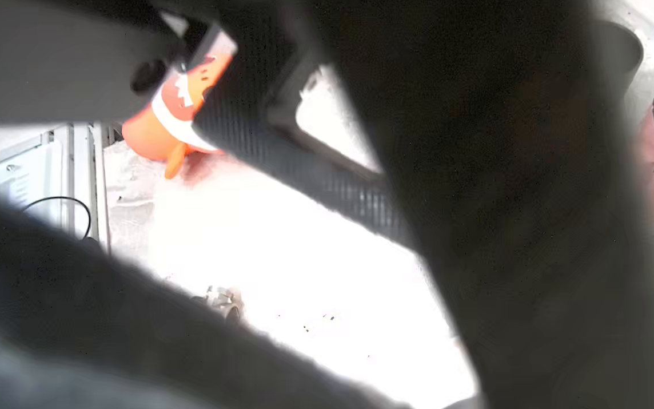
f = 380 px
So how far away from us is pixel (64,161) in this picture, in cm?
57.6cm
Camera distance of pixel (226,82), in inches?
3.5in
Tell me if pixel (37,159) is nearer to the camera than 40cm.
no
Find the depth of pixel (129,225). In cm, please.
49.3cm
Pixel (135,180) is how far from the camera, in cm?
53.0cm
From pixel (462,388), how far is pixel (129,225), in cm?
41.5cm
